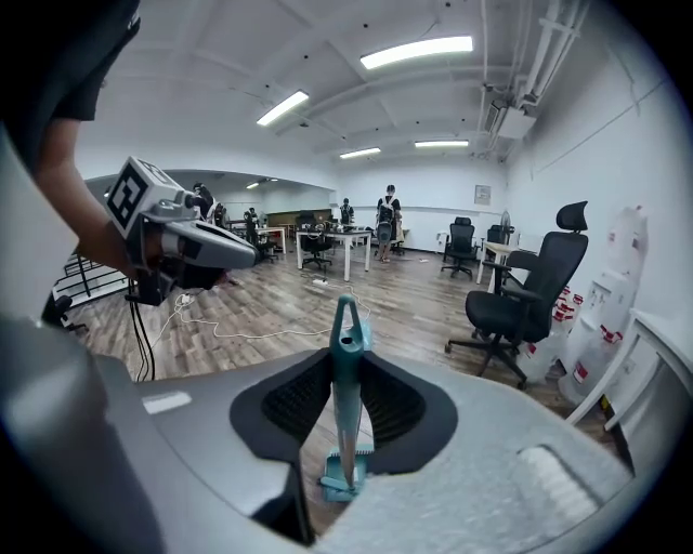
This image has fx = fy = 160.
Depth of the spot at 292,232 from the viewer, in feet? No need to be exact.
21

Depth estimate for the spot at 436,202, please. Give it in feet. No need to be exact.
15

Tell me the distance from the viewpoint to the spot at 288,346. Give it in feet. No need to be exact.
4

